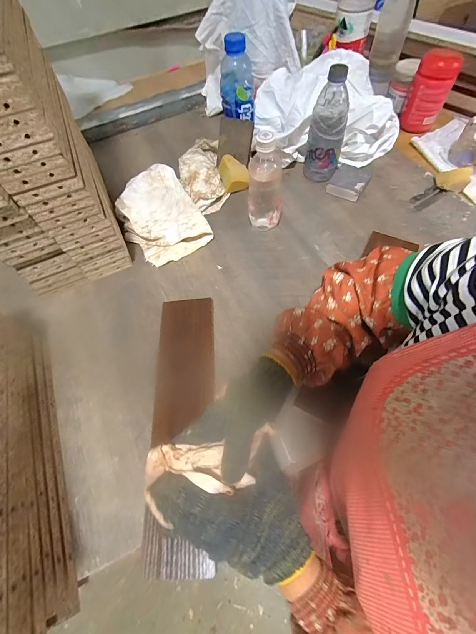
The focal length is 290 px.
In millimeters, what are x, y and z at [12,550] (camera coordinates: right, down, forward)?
(-216, 224, 278)

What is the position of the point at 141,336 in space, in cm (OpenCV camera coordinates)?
(-15.9, 3.2, 47.6)

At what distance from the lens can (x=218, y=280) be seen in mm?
522

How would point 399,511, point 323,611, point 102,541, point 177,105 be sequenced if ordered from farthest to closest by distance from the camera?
point 177,105 > point 102,541 > point 323,611 > point 399,511

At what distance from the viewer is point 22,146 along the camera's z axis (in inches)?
12.85

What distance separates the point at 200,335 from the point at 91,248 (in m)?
0.227

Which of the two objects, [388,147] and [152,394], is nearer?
[152,394]

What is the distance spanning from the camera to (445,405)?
21.3 cm

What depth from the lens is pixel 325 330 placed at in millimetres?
324

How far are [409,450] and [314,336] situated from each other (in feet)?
0.463

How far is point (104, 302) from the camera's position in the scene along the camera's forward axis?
0.507 meters

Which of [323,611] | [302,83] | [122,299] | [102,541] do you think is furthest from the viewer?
[302,83]

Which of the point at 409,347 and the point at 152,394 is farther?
the point at 152,394

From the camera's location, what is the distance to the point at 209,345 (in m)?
0.455

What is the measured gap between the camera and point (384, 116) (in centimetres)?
58.2

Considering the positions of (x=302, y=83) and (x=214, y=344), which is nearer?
(x=214, y=344)

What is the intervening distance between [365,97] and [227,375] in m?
0.645

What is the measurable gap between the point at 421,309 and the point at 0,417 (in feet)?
1.539

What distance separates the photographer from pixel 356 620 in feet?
0.791

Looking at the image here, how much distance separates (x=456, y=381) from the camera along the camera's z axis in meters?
0.213

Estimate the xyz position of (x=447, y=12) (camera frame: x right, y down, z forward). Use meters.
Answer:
(0.893, -1.296, 1.233)

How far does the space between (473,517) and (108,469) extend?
38.6 cm

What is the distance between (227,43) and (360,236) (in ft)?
1.359
